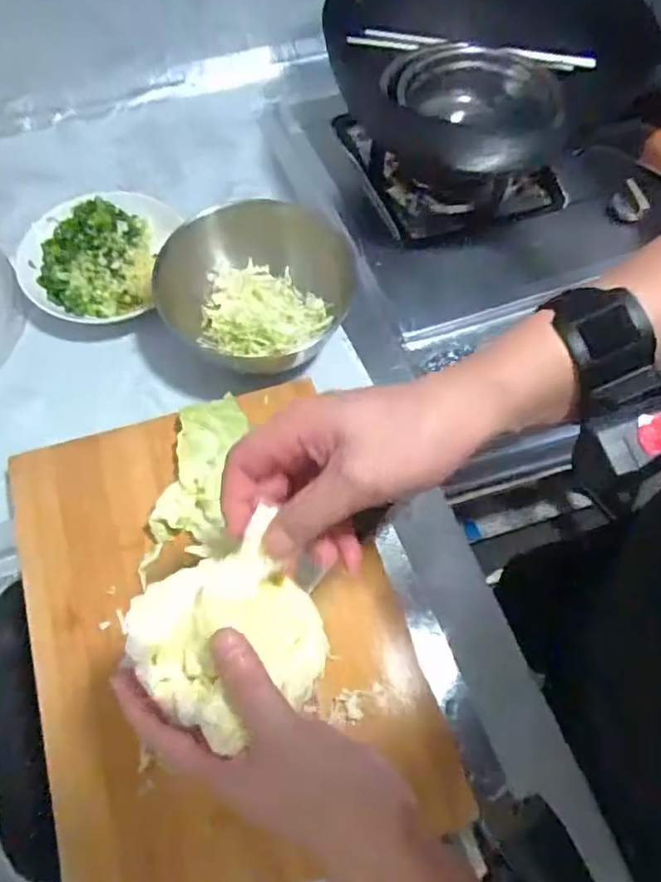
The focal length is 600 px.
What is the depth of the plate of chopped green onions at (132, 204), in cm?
62.9
